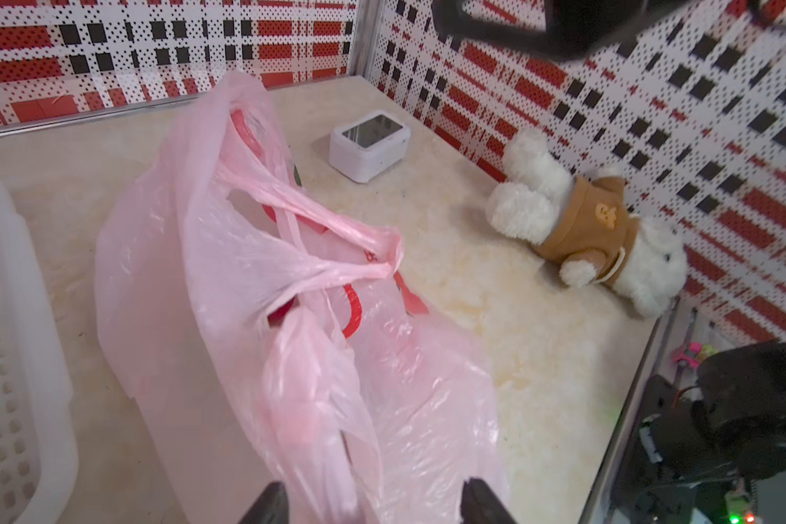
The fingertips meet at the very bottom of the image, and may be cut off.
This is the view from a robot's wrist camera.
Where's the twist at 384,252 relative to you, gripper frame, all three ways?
0.9 cm to the right / 1.2 cm up / 15.4 cm forward.
